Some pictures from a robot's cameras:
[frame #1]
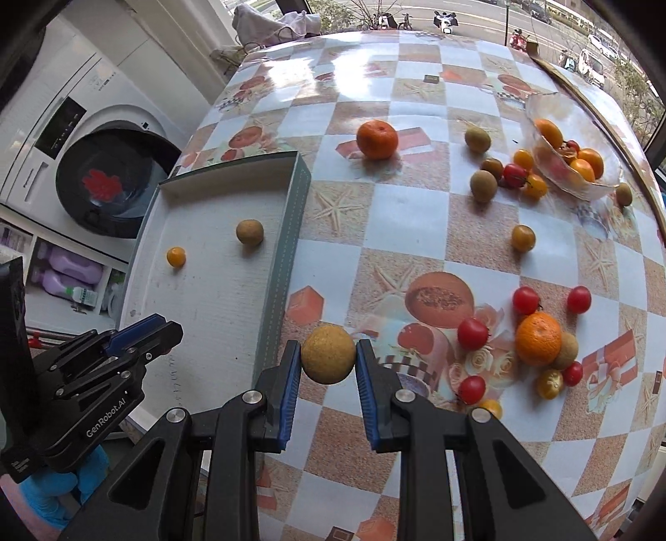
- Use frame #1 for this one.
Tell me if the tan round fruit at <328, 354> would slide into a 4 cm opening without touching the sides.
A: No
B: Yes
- B
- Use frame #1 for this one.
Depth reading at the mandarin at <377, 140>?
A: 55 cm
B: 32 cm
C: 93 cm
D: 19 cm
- D
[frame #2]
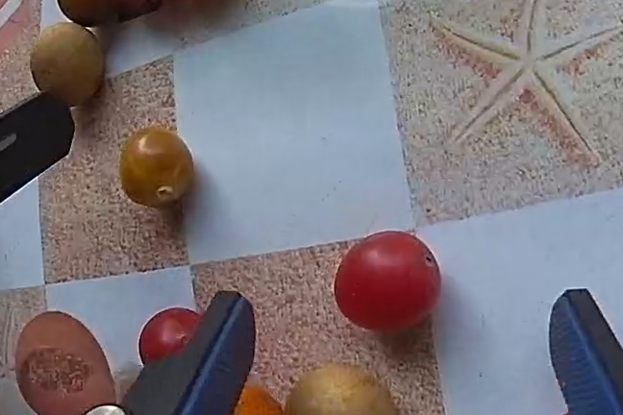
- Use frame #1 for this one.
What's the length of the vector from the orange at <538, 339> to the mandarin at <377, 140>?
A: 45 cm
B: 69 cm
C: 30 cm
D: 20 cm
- D
